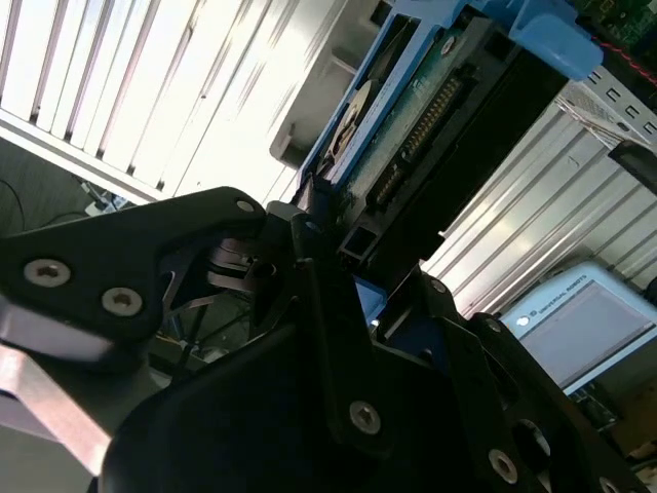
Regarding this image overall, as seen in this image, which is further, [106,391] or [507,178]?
[507,178]

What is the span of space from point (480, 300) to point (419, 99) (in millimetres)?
565

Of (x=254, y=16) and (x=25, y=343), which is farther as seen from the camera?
(x=254, y=16)

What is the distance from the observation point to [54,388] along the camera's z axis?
0.208ft

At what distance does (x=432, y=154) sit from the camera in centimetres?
11.0

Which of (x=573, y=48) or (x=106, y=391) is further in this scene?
(x=573, y=48)

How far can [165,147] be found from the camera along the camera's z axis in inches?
19.60

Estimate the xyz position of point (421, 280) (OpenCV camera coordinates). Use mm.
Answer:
(30, 12, 130)

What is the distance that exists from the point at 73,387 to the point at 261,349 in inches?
1.23

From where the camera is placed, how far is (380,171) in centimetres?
12.1

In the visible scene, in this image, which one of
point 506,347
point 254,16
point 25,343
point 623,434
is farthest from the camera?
point 623,434

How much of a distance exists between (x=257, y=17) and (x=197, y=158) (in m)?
0.178

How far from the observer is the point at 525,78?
0.098 metres

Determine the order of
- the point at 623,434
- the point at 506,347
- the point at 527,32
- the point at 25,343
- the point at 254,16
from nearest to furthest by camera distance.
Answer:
the point at 25,343 < the point at 527,32 < the point at 506,347 < the point at 254,16 < the point at 623,434

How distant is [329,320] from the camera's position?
3.30 inches

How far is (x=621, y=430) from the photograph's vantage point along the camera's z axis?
192.8 cm

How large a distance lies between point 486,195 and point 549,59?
463mm

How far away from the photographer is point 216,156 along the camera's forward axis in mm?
504

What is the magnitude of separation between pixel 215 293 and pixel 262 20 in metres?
0.399

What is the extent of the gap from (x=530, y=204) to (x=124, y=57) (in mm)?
523

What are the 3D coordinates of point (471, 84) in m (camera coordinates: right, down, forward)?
(0.036, -0.040, 0.101)

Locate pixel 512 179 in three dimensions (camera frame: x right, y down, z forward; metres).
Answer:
(0.236, -0.082, 0.516)

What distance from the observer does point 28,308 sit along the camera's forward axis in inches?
2.44
